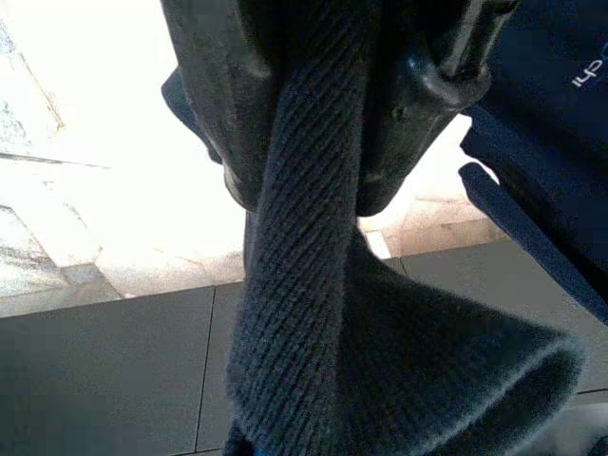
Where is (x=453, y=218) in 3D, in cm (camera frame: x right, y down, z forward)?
(39.2, -4.1, 99.5)

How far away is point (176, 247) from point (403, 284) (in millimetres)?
958

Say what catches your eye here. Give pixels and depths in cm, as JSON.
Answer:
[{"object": "dark ribbed knit fabric", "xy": [313, 313], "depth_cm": 5.5}]

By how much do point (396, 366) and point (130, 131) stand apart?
84.8 centimetres

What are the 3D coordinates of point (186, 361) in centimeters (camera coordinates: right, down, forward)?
(-18.6, 20.1, 59.9)

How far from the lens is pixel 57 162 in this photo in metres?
0.804

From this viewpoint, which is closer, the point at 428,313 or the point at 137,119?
the point at 428,313

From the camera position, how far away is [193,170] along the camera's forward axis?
84.9 centimetres

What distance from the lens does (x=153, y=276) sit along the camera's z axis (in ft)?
3.346

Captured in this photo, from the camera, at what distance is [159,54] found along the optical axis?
2.300ft

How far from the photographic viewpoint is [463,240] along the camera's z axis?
1.047 metres

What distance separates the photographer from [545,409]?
0.226 ft

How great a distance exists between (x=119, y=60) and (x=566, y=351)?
2.698ft

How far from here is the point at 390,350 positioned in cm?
6.3

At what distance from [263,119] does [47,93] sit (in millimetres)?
865

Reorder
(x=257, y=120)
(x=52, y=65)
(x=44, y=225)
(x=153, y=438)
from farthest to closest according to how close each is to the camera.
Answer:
(x=44, y=225)
(x=52, y=65)
(x=153, y=438)
(x=257, y=120)

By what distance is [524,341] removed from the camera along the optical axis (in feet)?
0.198

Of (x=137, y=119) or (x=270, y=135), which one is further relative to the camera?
(x=137, y=119)
